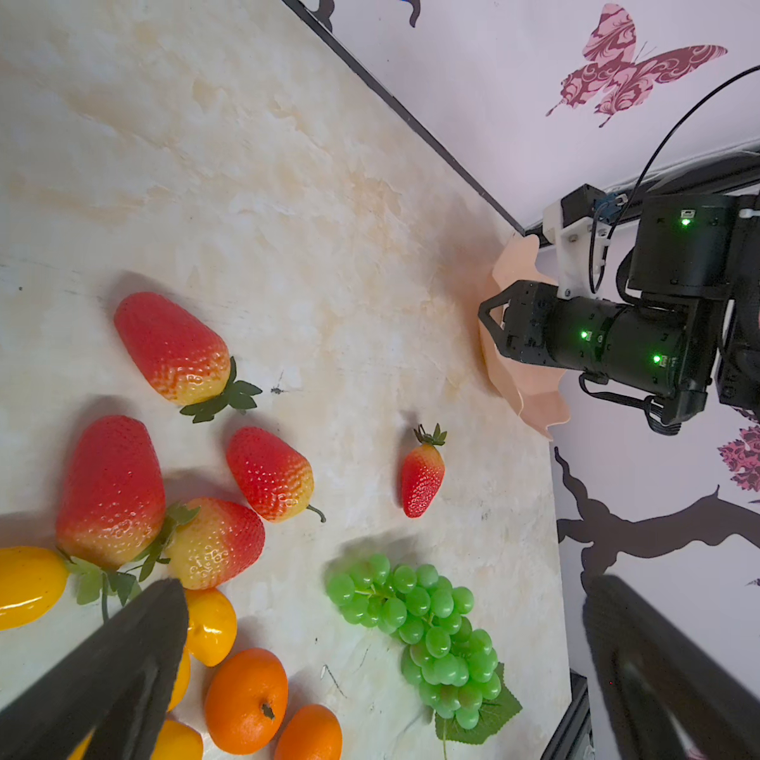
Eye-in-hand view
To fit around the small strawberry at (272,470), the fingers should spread 4 cm.
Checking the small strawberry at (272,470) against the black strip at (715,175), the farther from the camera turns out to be the black strip.
